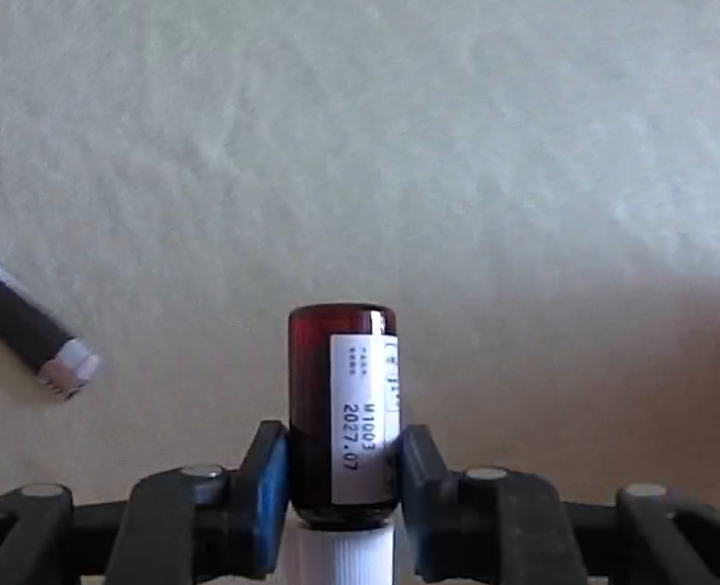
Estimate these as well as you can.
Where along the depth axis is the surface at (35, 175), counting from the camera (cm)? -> 30.3 cm
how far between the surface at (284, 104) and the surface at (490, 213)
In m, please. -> 0.104 m
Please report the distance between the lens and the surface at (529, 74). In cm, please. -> 34.5 cm
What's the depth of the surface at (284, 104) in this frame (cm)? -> 32.2 cm
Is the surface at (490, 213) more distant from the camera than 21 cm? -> Yes
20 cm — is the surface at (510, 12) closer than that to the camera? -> No
